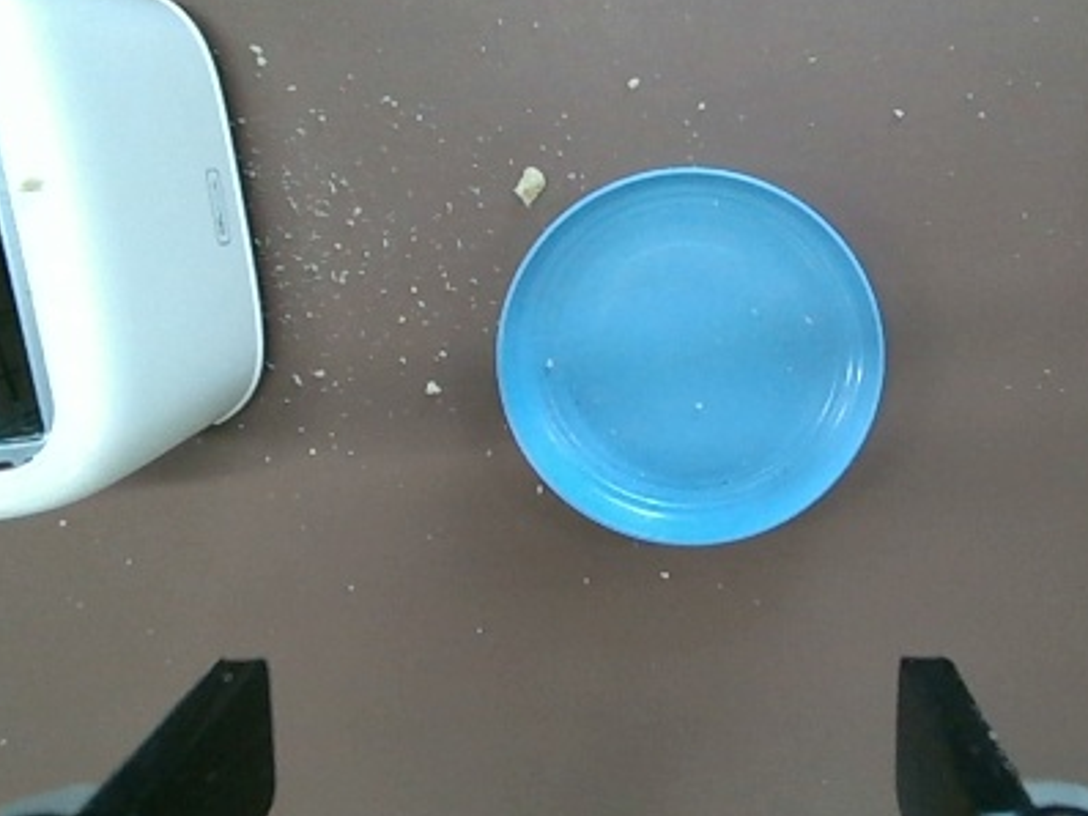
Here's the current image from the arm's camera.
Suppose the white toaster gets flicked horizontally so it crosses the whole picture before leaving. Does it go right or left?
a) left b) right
b
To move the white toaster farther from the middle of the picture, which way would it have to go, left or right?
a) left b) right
a
